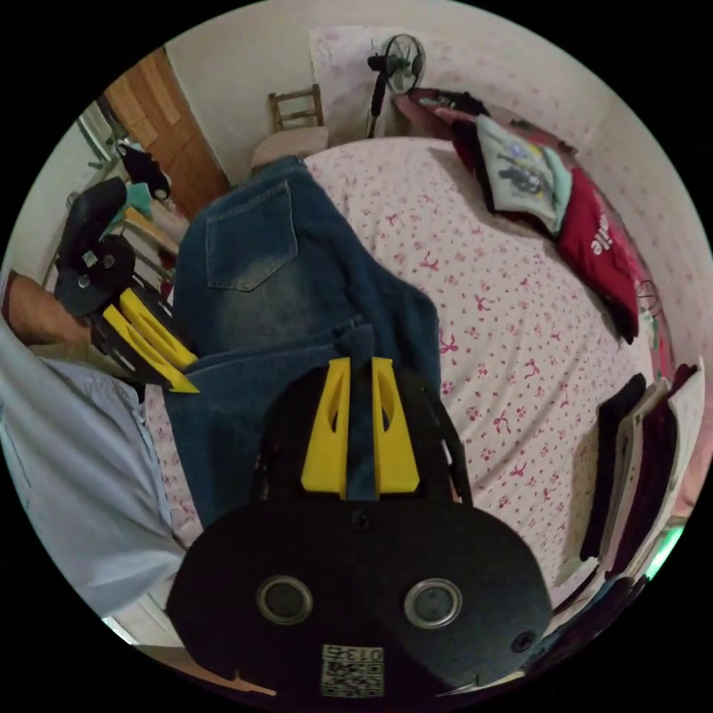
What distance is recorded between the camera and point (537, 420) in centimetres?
22.0

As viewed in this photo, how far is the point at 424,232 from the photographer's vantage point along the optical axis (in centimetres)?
27.2

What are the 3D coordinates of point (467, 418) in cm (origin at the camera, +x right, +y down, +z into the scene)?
(13.1, 6.7, 22.4)

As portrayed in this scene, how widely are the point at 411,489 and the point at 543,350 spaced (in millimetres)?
323

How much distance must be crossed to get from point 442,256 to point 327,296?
0.18 m

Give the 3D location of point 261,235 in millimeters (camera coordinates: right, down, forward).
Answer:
(-139, -183, 250)

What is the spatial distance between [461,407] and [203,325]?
347 mm

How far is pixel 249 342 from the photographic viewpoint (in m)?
0.23

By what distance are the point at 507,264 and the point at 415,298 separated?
201mm

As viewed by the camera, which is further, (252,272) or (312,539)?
(252,272)

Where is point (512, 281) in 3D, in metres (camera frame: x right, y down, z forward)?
(0.243, -0.127, 0.259)

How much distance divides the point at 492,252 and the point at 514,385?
21.1cm

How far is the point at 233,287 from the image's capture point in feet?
0.80

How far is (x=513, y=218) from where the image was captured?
27.4cm

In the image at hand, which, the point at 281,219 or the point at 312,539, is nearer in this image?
the point at 312,539

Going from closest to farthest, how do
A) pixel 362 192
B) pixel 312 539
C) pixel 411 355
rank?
pixel 312 539 < pixel 411 355 < pixel 362 192

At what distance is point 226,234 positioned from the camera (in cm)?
25.0

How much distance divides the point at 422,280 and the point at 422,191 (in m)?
0.20

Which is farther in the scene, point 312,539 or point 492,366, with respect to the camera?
point 492,366

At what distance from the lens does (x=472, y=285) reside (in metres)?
0.26

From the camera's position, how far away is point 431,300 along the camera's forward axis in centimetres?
22.6

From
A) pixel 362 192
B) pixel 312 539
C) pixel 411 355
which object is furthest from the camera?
pixel 362 192

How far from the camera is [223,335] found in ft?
0.76
